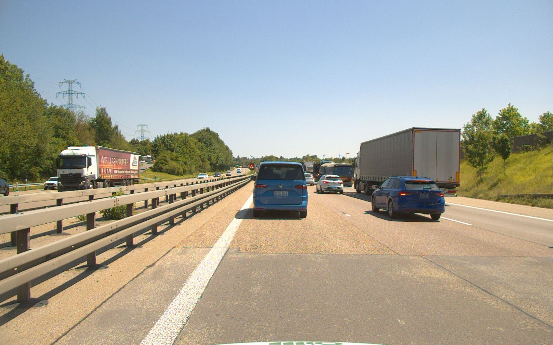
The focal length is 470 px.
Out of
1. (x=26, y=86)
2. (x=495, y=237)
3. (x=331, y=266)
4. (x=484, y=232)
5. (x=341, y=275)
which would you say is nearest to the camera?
(x=341, y=275)

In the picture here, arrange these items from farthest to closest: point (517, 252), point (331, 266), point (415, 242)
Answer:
point (415, 242) > point (517, 252) > point (331, 266)

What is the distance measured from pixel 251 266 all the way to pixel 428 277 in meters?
2.77

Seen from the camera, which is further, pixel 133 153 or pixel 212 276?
pixel 133 153

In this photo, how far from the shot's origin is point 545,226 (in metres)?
14.6

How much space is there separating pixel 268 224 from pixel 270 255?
207 inches

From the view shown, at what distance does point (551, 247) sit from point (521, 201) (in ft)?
65.2

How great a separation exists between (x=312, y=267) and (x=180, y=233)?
5059mm

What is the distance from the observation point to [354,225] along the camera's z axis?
13.9 meters

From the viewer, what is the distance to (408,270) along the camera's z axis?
746 centimetres

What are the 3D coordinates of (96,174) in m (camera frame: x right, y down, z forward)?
(-16.38, 0.40, 41.14)

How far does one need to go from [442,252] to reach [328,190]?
26.2m

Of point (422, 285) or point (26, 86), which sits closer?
point (422, 285)

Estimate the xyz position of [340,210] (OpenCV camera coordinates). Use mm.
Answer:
(2551, 1640, 19881)

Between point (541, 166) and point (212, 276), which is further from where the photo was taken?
point (541, 166)

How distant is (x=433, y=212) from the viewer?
50.3ft

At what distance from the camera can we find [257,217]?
52.0ft

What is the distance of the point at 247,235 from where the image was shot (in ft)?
37.5

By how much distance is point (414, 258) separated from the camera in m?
8.58

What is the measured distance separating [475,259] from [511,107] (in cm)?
7356

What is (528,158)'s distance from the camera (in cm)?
4244

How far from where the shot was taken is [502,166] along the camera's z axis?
150 ft

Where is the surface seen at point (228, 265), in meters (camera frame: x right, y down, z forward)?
(-0.86, 1.49, 7.61)
